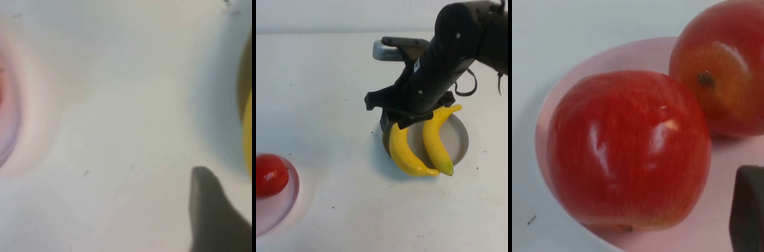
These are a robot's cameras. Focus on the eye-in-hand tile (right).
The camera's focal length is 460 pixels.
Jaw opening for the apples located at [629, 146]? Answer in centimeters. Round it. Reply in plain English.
The apples located at [629, 146] is approximately 8 cm in width.
